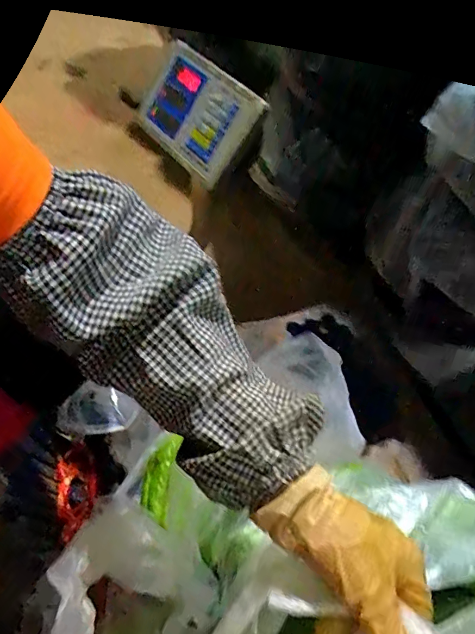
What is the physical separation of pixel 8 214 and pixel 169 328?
0.369 ft

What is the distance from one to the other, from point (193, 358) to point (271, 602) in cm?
16.2

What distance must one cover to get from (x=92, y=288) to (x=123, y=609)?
1.003 ft

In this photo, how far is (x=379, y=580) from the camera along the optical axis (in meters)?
0.25

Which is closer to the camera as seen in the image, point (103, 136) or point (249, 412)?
point (249, 412)

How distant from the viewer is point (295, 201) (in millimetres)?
813

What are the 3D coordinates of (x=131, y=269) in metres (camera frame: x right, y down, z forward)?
(-0.071, -0.032, 0.286)

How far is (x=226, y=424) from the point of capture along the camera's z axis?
27.8 centimetres

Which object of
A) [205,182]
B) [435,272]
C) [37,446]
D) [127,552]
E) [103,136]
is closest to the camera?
[127,552]

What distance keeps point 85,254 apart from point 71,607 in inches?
9.62

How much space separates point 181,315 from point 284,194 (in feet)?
2.05

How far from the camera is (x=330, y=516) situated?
256 millimetres

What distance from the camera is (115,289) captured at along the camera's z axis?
10.86 inches

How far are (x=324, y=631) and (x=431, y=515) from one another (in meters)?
0.15

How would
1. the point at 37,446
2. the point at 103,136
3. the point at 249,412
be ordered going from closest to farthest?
the point at 249,412 < the point at 37,446 < the point at 103,136

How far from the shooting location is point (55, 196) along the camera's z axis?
249 millimetres

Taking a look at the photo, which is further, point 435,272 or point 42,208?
point 435,272

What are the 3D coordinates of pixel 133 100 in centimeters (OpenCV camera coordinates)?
(-33.9, -70.5, 139.1)

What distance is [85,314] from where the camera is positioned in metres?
0.26

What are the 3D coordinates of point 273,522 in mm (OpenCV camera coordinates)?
(22, 127, 263)

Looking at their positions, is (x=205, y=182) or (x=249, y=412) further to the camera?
(x=205, y=182)

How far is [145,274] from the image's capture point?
0.947ft

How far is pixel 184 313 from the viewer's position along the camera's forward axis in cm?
28.4
